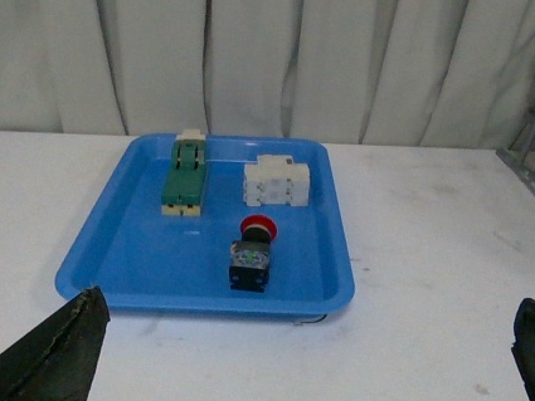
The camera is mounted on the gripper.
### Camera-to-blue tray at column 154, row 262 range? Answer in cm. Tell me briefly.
The camera is 50.4 centimeters from the blue tray.

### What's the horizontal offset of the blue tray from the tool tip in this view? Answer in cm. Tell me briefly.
Around 11.1 centimeters to the left.

